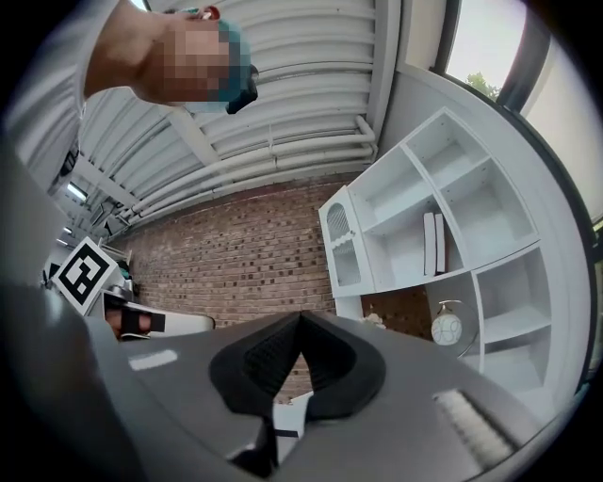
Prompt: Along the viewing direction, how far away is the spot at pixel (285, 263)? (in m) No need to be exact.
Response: Roughly 1.23 m.

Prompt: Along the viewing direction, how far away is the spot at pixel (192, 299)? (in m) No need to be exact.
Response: Roughly 1.21 m.

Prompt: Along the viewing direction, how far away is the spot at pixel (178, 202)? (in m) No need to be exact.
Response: Roughly 1.53 m.

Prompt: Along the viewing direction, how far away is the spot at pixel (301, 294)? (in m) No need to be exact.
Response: Roughly 1.12 m.

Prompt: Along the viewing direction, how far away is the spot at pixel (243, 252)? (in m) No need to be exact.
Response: Roughly 1.32 m.

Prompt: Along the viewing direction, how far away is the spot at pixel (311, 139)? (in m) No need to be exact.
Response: Roughly 1.13 m.

